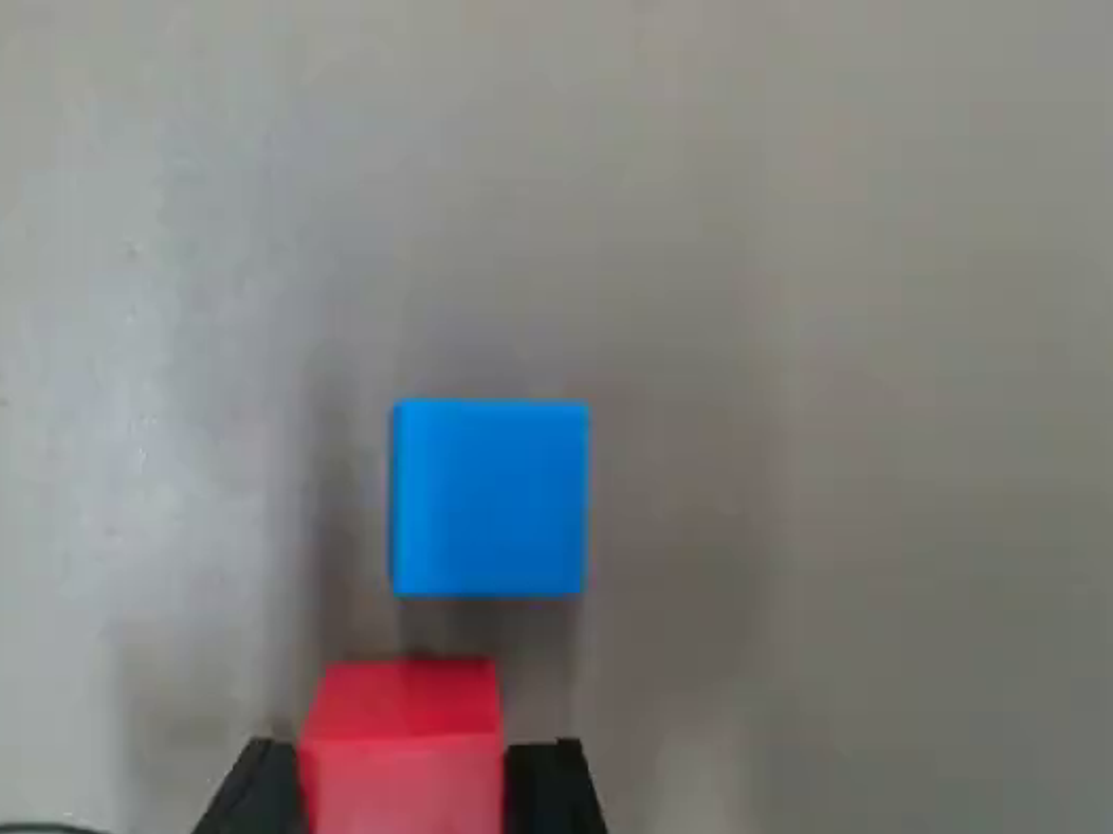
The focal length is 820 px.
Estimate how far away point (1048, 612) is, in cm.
20.1
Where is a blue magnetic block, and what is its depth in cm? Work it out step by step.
Pixel: (487, 475)
Edges: (392, 498), (585, 498)
Span in the image = 585 - 392 = 193 px
True span ~ 3.4 cm
Distance from the camera = focal length * true span / span in the image = 820 * 3.4 / 193 = 14.4 cm
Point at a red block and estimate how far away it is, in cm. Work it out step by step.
Pixel: (403, 741)
Edges: (303, 788), (500, 788)
Span in the image = 500 - 303 = 197 px
True span ~ 3.2 cm
Distance from the camera = focal length * true span / span in the image = 820 * 3.2 / 197 = 13.3 cm
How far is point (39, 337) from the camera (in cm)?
16.7
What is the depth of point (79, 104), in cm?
16.5
